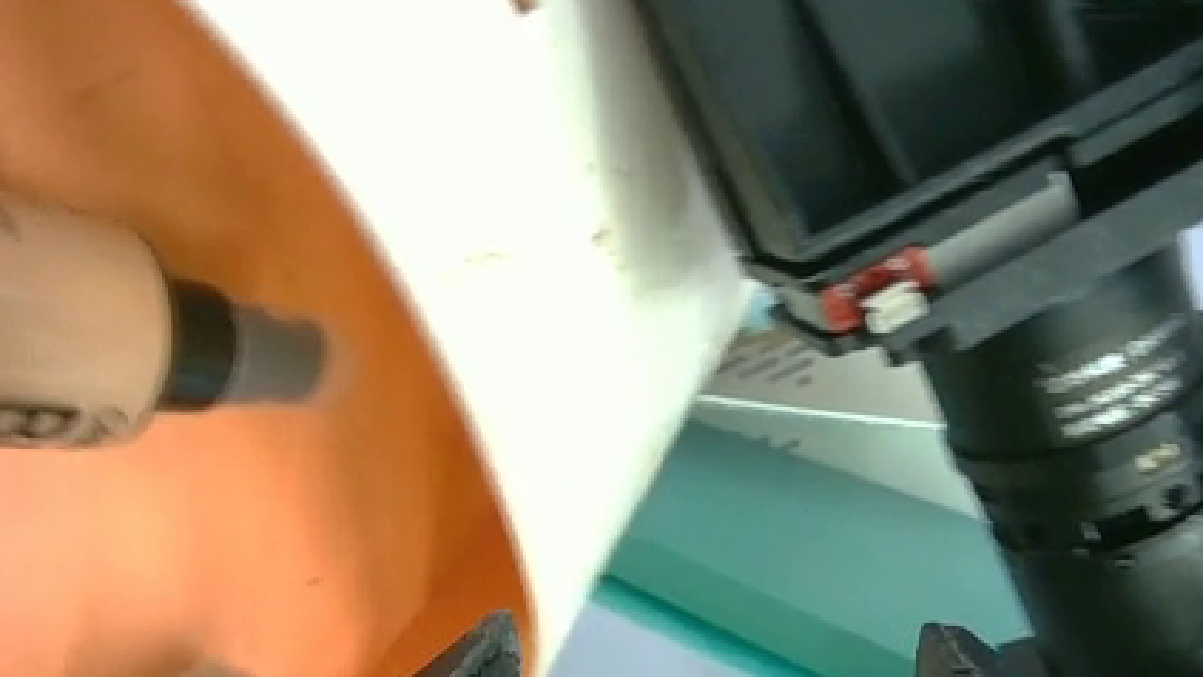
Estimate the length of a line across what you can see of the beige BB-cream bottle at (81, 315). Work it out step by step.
Actual size ≈ 3.4 cm
Endpoints: (76, 445), (85, 218)
Size in pixels = √((85 − 76)² + (445 − 218)²) = 227 px
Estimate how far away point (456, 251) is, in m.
0.17
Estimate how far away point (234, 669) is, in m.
0.22
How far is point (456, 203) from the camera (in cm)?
16.8
